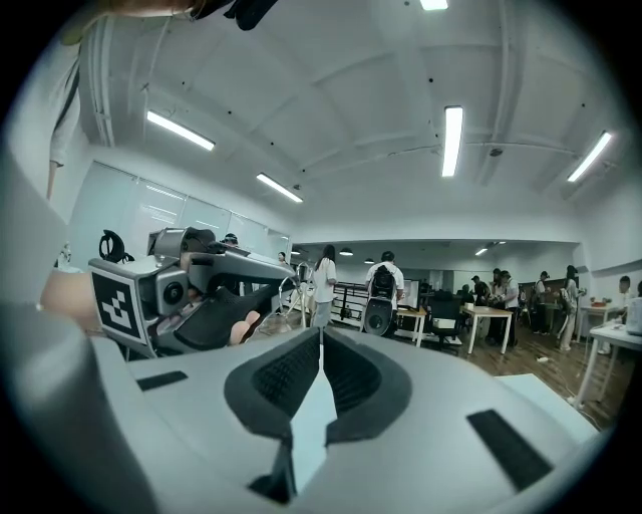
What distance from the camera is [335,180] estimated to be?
3.80 metres

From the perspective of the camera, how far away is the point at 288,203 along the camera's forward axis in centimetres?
512.5

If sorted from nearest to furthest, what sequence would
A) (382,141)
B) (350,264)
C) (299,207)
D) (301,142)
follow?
(382,141), (301,142), (299,207), (350,264)

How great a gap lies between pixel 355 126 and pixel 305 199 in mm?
2981

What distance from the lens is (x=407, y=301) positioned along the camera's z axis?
2042 millimetres

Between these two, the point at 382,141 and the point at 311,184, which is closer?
the point at 382,141

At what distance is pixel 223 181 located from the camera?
11.255ft

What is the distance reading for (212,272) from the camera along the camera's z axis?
0.13m

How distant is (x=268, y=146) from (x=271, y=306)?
12.966 ft

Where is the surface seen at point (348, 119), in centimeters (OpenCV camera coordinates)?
(50.9, -239.8, 215.0)

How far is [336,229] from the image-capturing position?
4220mm

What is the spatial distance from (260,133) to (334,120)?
5.189 feet

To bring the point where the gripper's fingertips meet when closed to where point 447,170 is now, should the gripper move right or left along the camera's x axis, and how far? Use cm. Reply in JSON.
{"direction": "right", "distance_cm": 178.2}

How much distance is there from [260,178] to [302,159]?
1.17 meters

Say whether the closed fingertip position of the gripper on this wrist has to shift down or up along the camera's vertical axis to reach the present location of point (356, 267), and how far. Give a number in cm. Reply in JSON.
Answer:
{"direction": "down", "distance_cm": 50.4}

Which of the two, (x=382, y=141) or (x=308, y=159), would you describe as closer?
(x=382, y=141)

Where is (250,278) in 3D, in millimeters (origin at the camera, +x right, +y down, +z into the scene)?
(-69, 24, 143)

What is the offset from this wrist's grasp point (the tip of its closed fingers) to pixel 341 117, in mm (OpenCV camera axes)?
(389, -2473, 2026)

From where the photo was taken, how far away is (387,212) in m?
3.41

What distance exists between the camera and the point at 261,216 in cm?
442.8

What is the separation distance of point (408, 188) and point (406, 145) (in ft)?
3.58

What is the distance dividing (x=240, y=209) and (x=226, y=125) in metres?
2.16

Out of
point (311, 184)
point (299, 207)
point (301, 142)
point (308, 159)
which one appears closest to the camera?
point (301, 142)

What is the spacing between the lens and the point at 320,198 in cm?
477.6

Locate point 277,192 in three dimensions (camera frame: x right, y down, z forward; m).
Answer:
(-1.356, -1.993, 4.543)

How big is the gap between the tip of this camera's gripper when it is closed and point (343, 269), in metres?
6.62

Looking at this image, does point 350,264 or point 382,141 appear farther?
point 350,264
